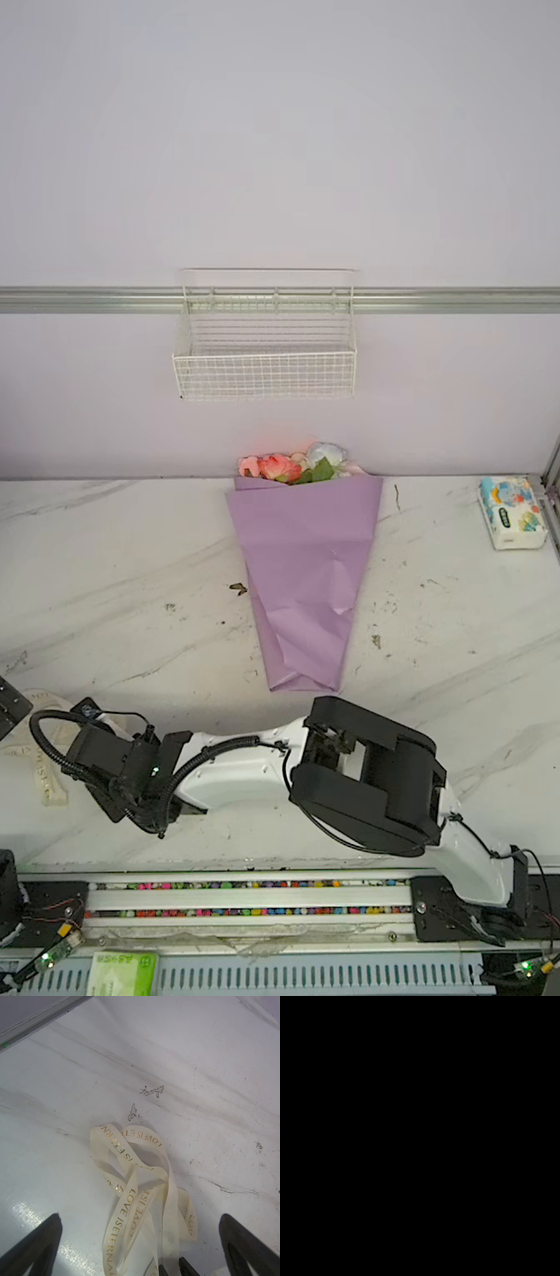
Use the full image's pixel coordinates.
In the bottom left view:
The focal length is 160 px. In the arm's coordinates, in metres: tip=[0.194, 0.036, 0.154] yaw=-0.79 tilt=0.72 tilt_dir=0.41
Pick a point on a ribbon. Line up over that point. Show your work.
Ribbon: at (129, 1196)
Where the gripper would land: (110, 1191)
Gap right in the image ≈ 0.027 m
Gap up in the image ≈ -0.007 m
Image right, in the arm's axes = (cos(yaw), sin(yaw)) = (cos(-0.79), sin(-0.79)) = (0.704, -0.710)
Image up, in the arm's axes = (-sin(yaw), cos(yaw)) = (0.710, 0.704)
Move = gap right × image right + gap up × image up = 0.027 × (0.704, -0.710) + (-0.007) × (0.710, 0.704) = (0.014, -0.024) m
Target = tip + move = (0.194, 0.036) + (0.014, -0.024) = (0.208, 0.012) m
Length of the move = √(0.014² + (-0.024)²) = 0.028 m
Lined up to begin with (within 0.02 m)? 0.028 ≥ 0.02, so no
